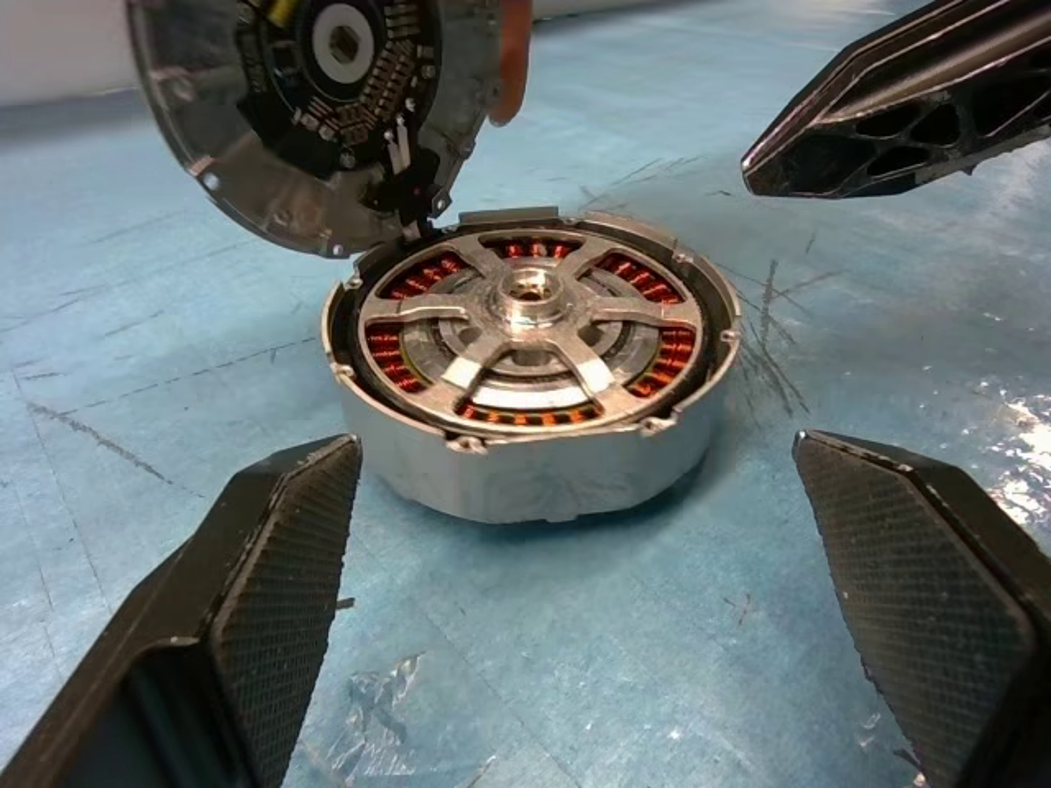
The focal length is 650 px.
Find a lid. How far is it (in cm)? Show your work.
Position in the image: (325, 119)
Edge pixels: (161, 128), (478, 128)
Size in the image = 478 - 161 = 317 px
Physical size ≈ 7.7 cm
Depth = focal length × physical size / size in the image = 650 × 7.7 / 317 = 15.8 cm
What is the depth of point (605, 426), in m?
0.124
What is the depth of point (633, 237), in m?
0.178
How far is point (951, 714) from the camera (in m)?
0.067
